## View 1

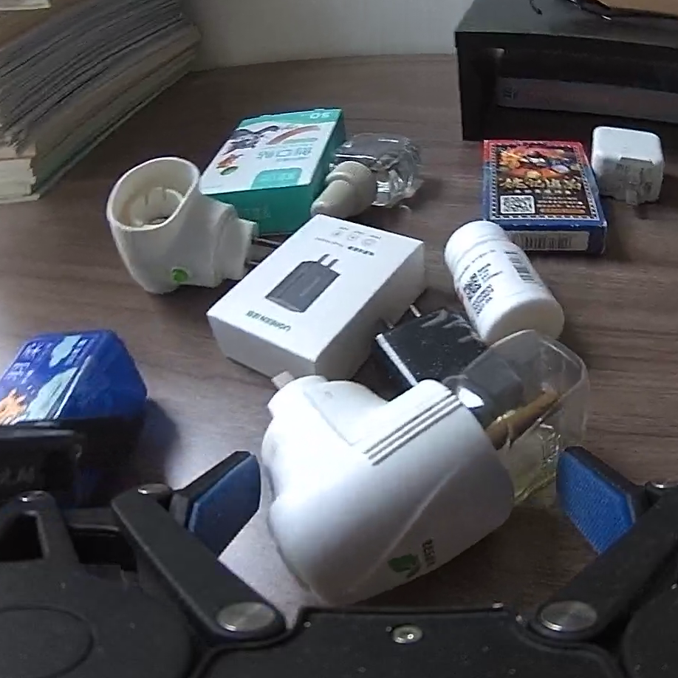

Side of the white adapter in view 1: left.
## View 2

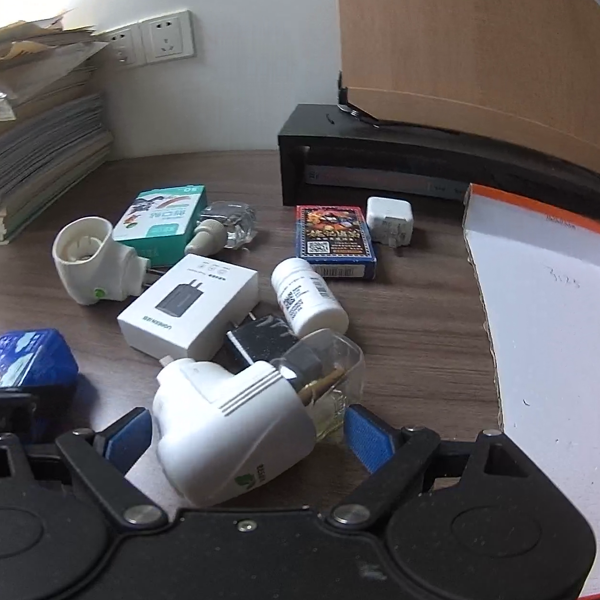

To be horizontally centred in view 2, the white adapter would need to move right.
